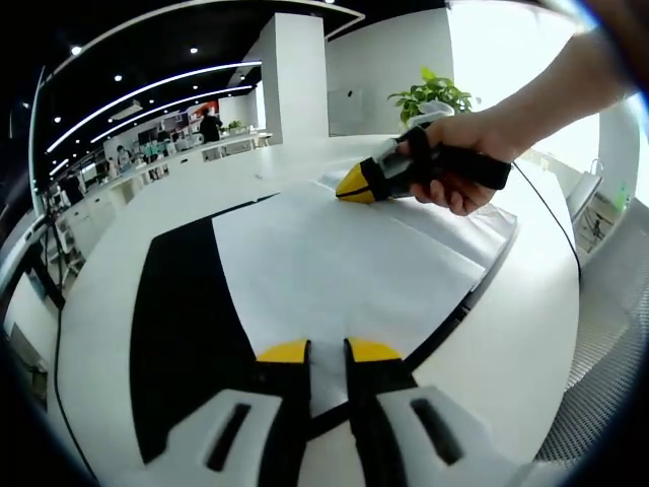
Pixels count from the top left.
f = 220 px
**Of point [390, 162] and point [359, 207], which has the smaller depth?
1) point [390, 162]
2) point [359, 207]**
1

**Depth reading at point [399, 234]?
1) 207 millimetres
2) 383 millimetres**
1

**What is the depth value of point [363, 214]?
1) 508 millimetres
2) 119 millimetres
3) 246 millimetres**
3

